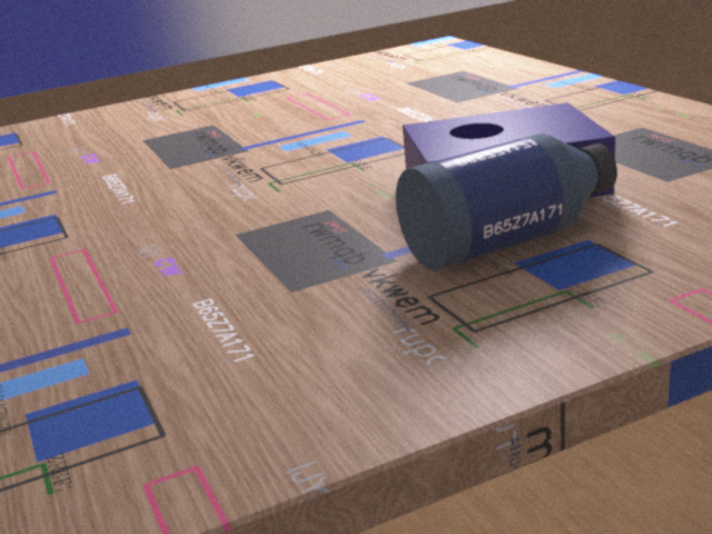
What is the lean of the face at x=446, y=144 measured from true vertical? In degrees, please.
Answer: 90
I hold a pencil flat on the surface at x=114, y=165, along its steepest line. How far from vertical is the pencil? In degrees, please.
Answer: 90
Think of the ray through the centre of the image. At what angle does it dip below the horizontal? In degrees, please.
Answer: 25
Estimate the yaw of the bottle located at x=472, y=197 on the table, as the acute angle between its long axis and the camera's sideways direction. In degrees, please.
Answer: 26
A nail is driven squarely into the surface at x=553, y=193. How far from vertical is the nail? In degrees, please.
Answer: 77
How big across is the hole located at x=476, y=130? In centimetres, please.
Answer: 3.8
